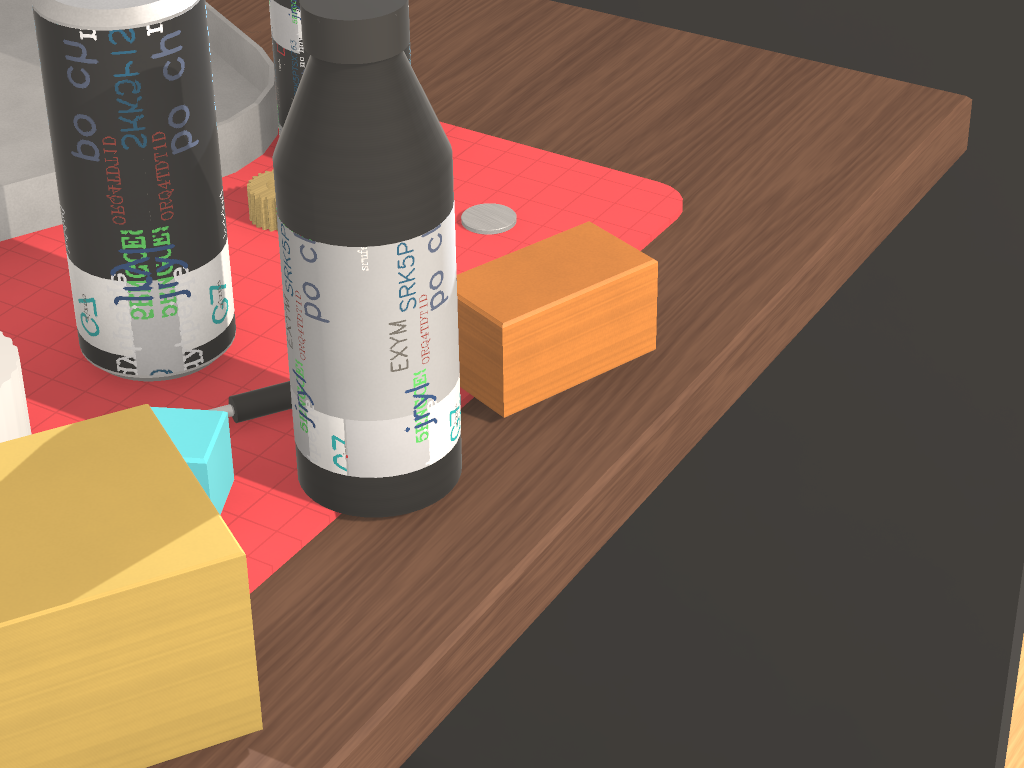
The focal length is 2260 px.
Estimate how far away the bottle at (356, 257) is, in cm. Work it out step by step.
Physical size ≈ 5.1 cm
Edge pixels: (280, 261), (455, 254)
Size in pixels = sqrt((455 - 280)^2 + (261 - 254)^2) = 175 px
Depth = focal length * physical size / size in pixels = 2260 * 5.1 / 175 = 65.9 cm
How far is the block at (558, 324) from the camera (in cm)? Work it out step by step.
Physical size ≈ 4.9 cm
Edge pixels: (527, 247), (582, 382)
Size in pixels = sqrt((582 - 527)^2 + (382 - 247)^2) = 146 px
Depth = focal length * physical size / size in pixels = 2260 * 4.9 / 146 = 75.8 cm
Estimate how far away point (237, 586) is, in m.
0.58
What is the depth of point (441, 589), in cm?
66.5
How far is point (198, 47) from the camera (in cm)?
70.3
